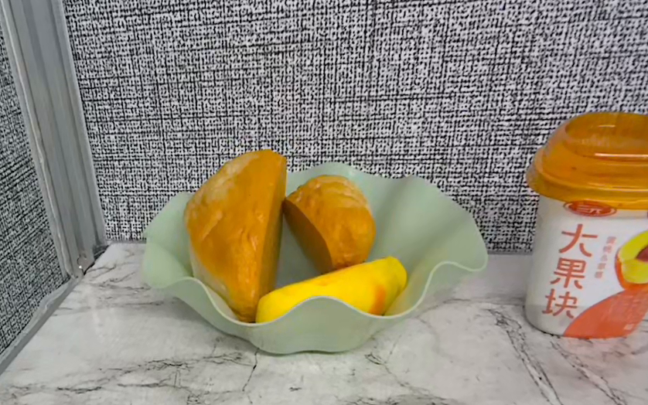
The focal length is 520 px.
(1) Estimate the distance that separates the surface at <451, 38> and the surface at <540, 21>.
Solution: 6.2 cm
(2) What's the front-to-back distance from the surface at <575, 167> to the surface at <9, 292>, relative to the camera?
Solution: 6.7 cm
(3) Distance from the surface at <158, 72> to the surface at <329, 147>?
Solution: 17.4 cm
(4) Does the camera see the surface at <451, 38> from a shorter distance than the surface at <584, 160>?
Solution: no
